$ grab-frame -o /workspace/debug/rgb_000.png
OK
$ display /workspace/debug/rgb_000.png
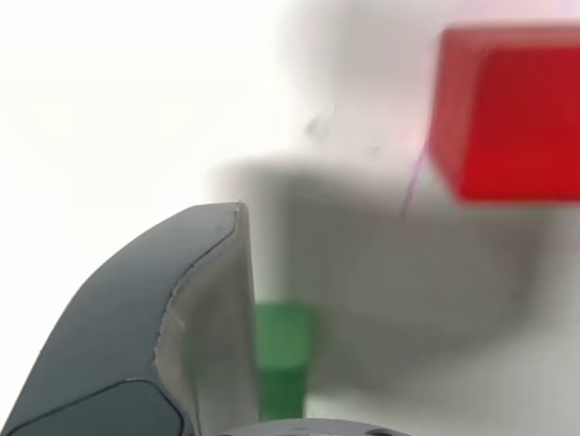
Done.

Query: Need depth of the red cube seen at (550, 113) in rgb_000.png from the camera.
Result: The camera is 13.8cm from the red cube seen at (550, 113) in rgb_000.png.
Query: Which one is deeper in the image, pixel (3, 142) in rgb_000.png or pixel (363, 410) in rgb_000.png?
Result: That would be pixel (363, 410) in rgb_000.png.
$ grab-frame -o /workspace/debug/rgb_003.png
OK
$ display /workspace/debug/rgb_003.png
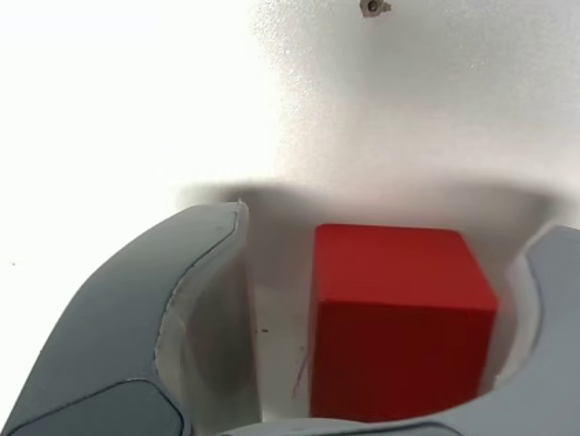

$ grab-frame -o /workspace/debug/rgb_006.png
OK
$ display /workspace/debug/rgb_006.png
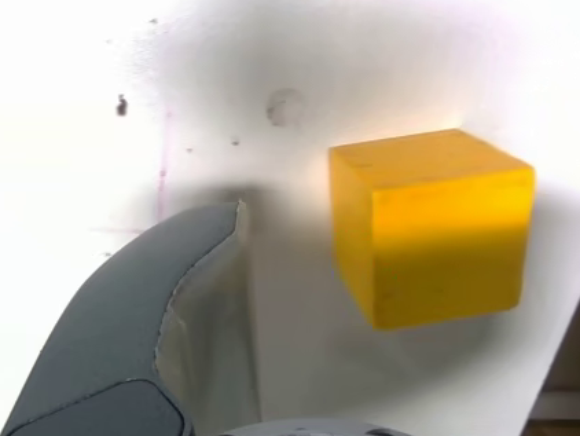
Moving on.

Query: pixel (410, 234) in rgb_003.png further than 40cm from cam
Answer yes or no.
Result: no
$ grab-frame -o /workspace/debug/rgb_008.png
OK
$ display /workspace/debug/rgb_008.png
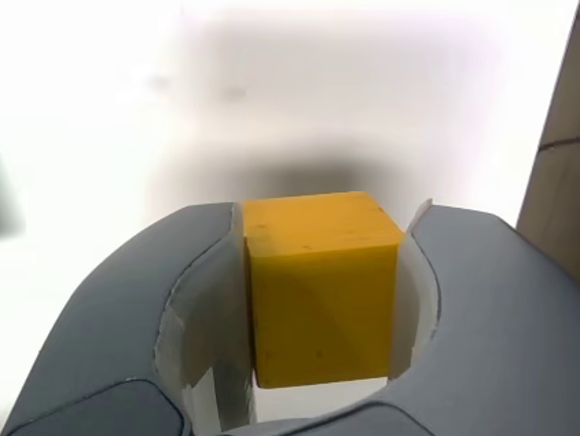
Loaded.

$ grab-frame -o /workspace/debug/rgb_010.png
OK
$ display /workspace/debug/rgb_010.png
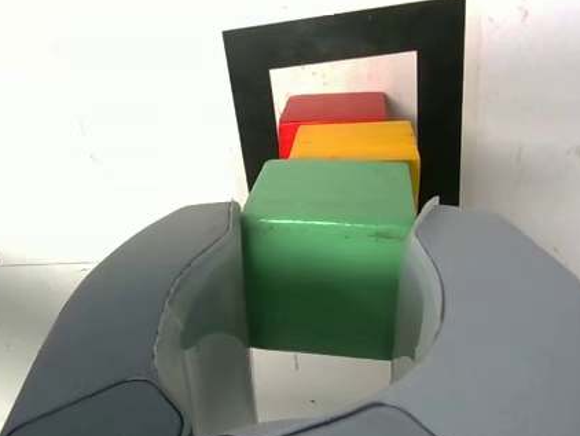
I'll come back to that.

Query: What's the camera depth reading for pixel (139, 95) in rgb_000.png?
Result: Approximately 17.8cm.
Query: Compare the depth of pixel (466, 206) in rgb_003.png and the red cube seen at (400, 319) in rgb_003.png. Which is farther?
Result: Pixel (466, 206) in rgb_003.png is the farther one.
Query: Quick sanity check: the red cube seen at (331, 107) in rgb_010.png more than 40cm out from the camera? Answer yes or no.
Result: no
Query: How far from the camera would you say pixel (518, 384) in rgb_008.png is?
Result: 6.6cm, roughly.
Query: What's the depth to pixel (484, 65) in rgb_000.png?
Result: Looks like 13.5cm.
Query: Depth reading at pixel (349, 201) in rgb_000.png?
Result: Depth: 19.1cm.
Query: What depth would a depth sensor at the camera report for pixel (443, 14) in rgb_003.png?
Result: Depth: 13.2cm.
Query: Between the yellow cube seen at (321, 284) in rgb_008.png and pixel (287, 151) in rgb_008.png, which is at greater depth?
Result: Pixel (287, 151) in rgb_008.png, it's more distant.
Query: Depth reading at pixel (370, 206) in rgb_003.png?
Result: 15.3cm.
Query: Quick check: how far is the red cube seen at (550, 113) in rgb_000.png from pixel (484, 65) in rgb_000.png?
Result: Roughly 2.0cm.
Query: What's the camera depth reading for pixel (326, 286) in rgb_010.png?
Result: Somewhere near 11.9cm.
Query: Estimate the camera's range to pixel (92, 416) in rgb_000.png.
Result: Maybe 6.7cm.
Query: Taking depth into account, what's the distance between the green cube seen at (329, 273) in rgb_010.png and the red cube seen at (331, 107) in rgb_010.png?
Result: About 11.5cm apart.
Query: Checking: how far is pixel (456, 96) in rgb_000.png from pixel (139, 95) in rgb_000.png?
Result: Somewhere around 9.9cm.
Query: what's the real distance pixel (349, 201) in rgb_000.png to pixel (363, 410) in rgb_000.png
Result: ~9.8cm
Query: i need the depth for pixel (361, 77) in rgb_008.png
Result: 22.3cm from the camera.
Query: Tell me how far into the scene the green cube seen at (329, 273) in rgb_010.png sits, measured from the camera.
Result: About 11.8cm from the camera.
